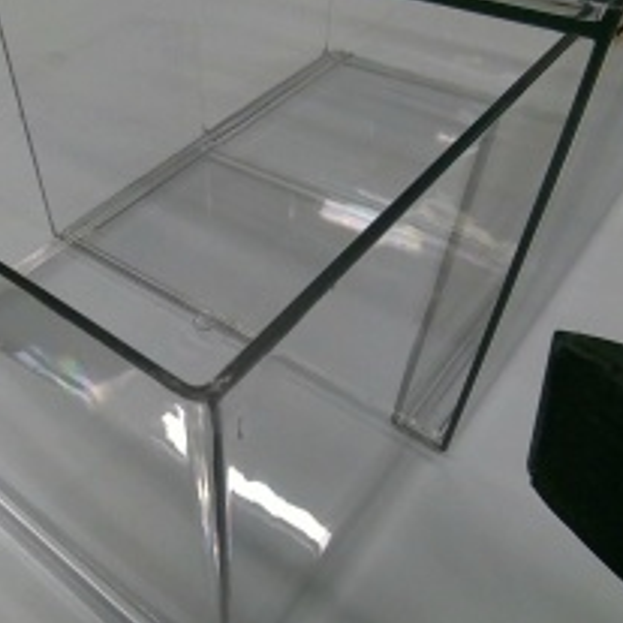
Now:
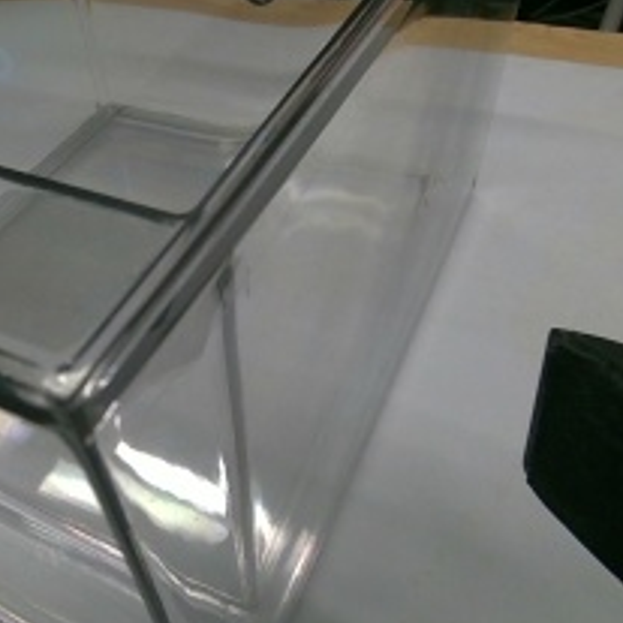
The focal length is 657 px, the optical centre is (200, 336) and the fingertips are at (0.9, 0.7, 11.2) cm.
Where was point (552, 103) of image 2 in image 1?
out of view
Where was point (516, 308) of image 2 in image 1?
out of view
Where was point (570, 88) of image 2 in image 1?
out of view
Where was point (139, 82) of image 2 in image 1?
[365, 40]
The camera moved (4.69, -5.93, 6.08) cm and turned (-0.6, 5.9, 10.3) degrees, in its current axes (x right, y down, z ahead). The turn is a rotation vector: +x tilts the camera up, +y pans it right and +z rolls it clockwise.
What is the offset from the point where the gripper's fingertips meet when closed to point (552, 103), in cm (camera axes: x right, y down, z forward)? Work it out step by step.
In image 1: out of view, so can't triangulate
Estimated depth ≈ 25.2 cm
Right of the camera = (x − centre x) × depth ÷ focal length = (552 − 200) × 25.2 ÷ 657 = 13.5 cm
Down from the camera = (y − centre y) × depth ÷ focal length = (103 − 336) × 25.2 ÷ 657 = -8.9 cm
From the fingertips = (right, down, depth) − fingertips = (13.5, -8.9, 25.2) − (0.9, 0.7, 11.2) = (12.6, -9.6, 14.0) cm
Between the fingers? no
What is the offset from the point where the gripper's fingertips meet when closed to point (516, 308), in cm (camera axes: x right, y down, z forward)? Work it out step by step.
In image 1: out of view, so can't triangulate
Estimated depth ≈ 18.6 cm
Right of the camera = (x − centre x) × depth ÷ focal length = (516 − 200) × 18.6 ÷ 657 = 8.9 cm
Down from the camera = (y − centre y) × depth ÷ focal length = (308 − 336) × 18.6 ÷ 657 = -0.8 cm
From the fingertips = (right, down, depth) − fingertips = (8.9, -0.8, 18.6) − (0.9, 0.7, 11.2) = (8.0, -1.5, 7.4) cm
Between the fingers? no
